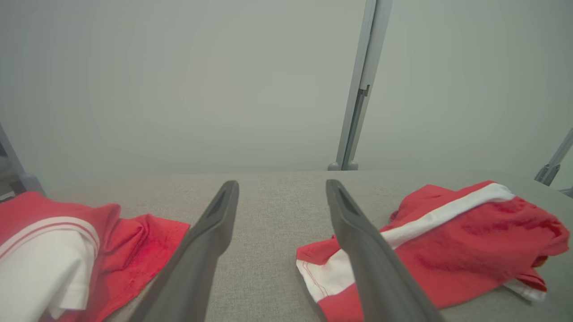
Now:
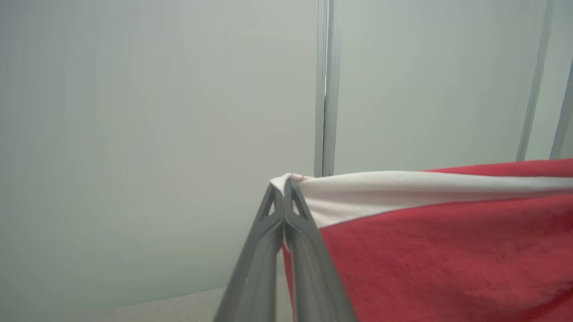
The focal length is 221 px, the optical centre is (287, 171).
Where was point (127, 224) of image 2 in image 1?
[158, 113]
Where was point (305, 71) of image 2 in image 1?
out of view
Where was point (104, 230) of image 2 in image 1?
[137, 116]
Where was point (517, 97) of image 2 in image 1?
out of view
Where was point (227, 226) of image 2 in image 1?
[253, 129]
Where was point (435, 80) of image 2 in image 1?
out of view
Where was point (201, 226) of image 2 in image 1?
[229, 125]
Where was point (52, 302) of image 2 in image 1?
[95, 180]
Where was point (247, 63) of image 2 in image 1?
out of view
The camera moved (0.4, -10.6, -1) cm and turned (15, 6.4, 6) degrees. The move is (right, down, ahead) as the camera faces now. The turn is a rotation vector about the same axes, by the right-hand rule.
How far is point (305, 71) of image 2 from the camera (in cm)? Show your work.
Match in image 1: out of view, so can't triangulate
Estimated depth: about 64.4 cm
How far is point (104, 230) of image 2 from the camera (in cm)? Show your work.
Match in image 1: (137, 116)
Lens distortion: too large to triangulate
Estimated depth: about 55.6 cm
